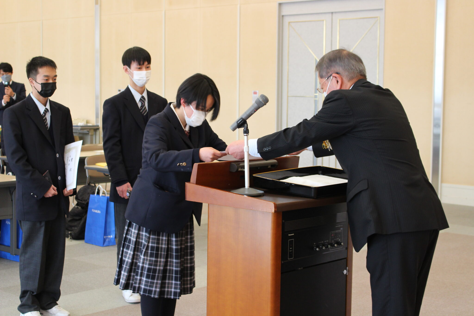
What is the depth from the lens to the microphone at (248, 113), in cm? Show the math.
Opposite edges: (266, 96), (233, 130)
Actual span parallel to the image plane: about 23.1 cm
Apparent span = sqrt((266 - 233)^2 + (130 - 96)^2) = 47 px
Focal length: about 960 px
Distance = focal length * actual span / apparent span = 960 * 23.1 / 47 = 471.8 cm
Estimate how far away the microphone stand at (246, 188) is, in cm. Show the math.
Opposite edges: (246, 122), (233, 192)
Actual span parallel to the image plane: about 34.7 cm
Apparent span = sqrt((246 - 233)^2 + (192 - 122)^2) = 71 px
Distance = focal length * actual span / apparent span = 960 * 34.7 / 71 = 469.2 cm
